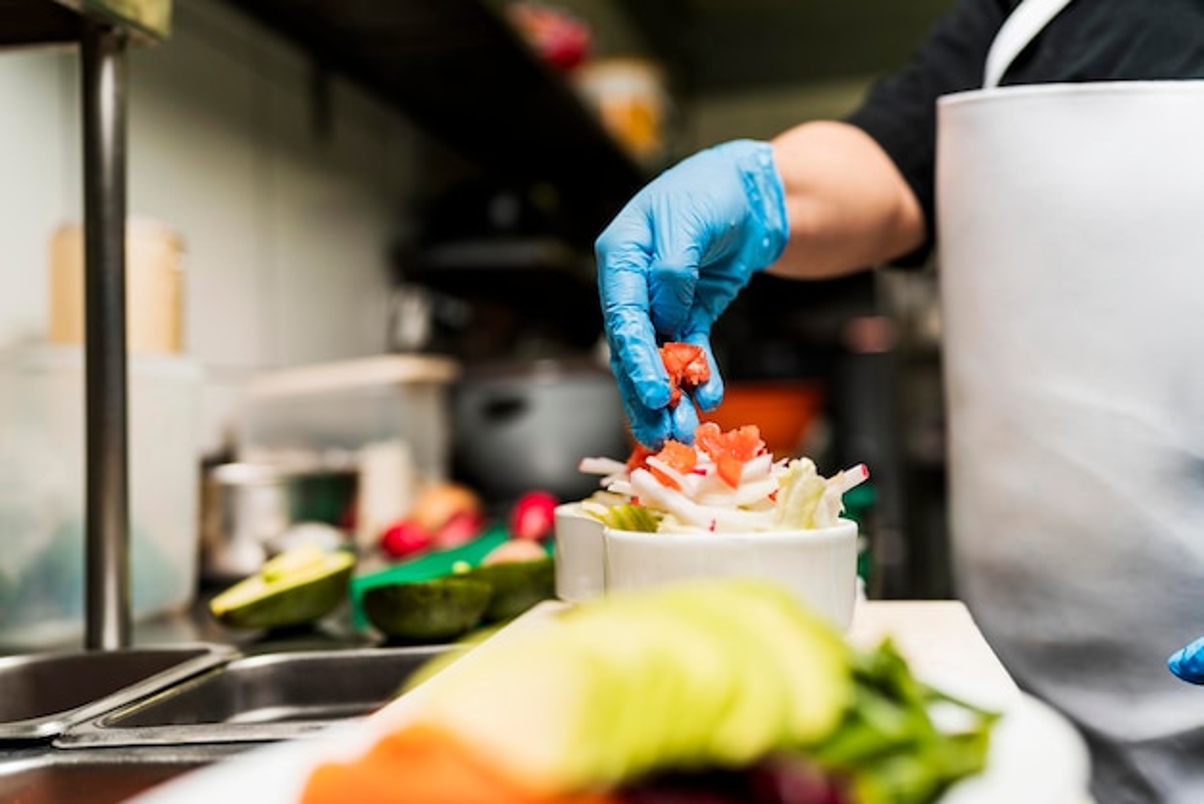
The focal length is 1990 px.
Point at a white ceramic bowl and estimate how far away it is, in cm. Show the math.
Position in the image: (745, 558)
Edges: (604, 552), (856, 570)
Apparent span = sqrt((856 - 604)^2 + (570 - 552)^2) = 253 px
Real span: about 11.9 cm
Depth = focal length * real span / apparent span = 1990 * 11.9 / 253 = 93.6 cm
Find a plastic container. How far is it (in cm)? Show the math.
Position in the image: (351, 412)
Edges: (239, 420), (449, 404)
Apparent span = sqrt((449 - 239)^2 + (420 - 404)^2) = 211 px
Real span: about 19.7 cm
Depth = focal length * real span / apparent span = 1990 * 19.7 / 211 = 185.8 cm
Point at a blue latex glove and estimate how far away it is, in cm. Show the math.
Position in the image: (683, 272)
Edges: (633, 433), (737, 141)
Apparent span = sqrt((737 - 633)^2 + (433 - 141)^2) = 310 px
Real span: about 18.3 cm
Depth = focal length * real span / apparent span = 1990 * 18.3 / 310 = 117.5 cm
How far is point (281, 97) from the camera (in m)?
2.011
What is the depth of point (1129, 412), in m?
1.163
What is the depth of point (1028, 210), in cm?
119.7
